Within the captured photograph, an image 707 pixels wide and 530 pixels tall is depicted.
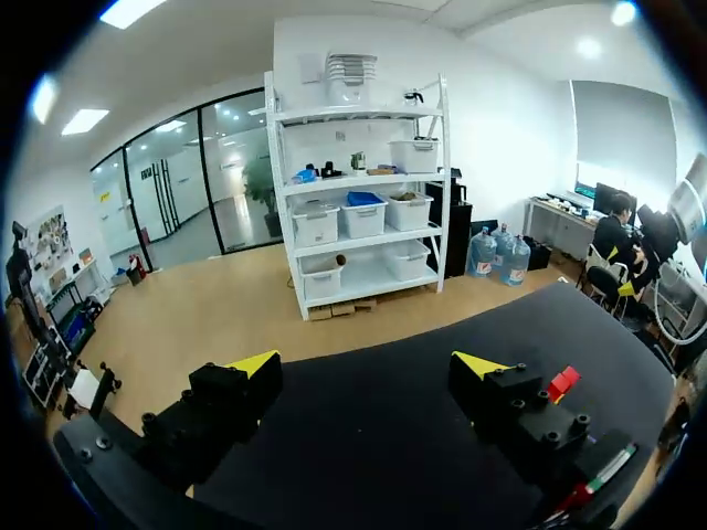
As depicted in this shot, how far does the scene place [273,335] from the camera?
152.0 cm

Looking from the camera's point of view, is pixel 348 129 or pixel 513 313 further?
pixel 348 129

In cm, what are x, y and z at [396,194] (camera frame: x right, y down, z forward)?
(24.5, -57.8, 172.1)

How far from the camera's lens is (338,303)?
174.4 centimetres

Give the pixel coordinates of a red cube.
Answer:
(566, 381)

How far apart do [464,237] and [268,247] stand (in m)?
2.358

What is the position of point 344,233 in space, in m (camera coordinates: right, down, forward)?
(-0.136, -0.246, 1.561)

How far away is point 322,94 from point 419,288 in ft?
5.710

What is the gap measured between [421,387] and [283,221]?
1215 millimetres

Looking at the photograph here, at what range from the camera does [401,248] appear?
1841 mm

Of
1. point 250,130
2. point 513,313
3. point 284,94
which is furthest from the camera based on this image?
point 250,130

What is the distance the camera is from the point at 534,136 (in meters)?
1.811

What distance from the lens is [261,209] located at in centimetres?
267.6

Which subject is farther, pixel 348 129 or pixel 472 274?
pixel 472 274

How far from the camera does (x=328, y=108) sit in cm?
110.0

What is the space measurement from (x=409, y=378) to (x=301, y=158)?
1.652m

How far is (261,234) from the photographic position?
283.1cm

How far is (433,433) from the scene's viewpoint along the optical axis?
0.306 m
